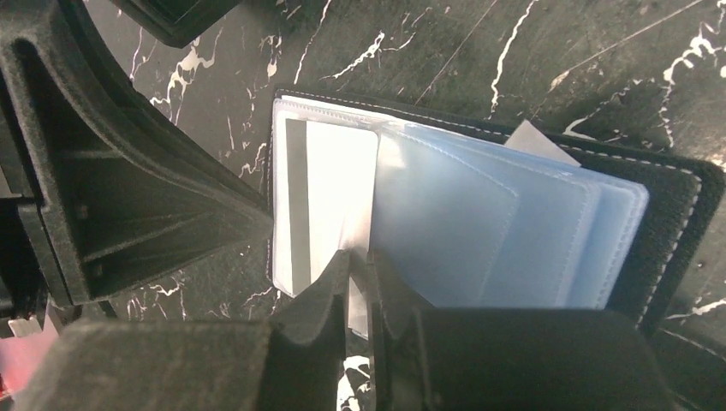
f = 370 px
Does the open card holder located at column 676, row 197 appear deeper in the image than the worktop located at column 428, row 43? No
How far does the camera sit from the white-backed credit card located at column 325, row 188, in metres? Depth: 0.153 metres.
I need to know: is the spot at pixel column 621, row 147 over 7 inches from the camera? No
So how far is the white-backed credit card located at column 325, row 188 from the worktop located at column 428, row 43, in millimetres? Looks like 67 millimetres.
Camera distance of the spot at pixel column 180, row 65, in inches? 8.3 inches or so.
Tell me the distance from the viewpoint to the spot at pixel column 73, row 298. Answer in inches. About 5.1 inches from the camera.
